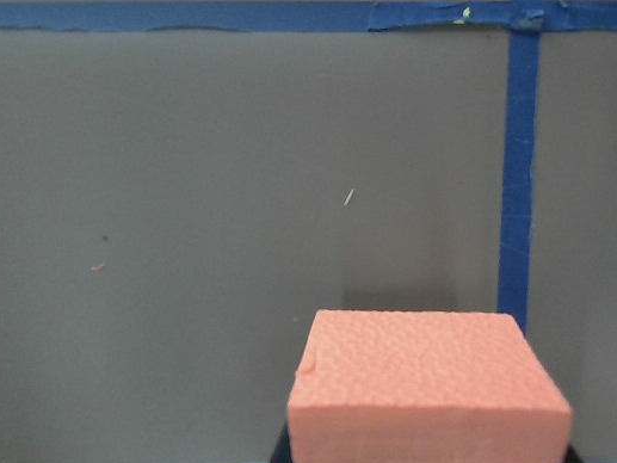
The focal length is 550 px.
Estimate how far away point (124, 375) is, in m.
0.19
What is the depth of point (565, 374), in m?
0.18
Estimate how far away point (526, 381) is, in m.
0.13
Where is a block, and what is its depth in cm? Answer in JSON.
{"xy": [424, 412], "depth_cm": 12.0}
